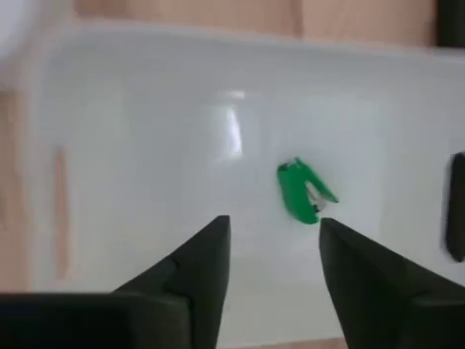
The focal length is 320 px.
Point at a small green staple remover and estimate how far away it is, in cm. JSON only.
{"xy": [304, 191], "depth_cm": 19.4}
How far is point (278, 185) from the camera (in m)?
0.208
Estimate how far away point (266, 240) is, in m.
0.210
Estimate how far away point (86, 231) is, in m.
0.190
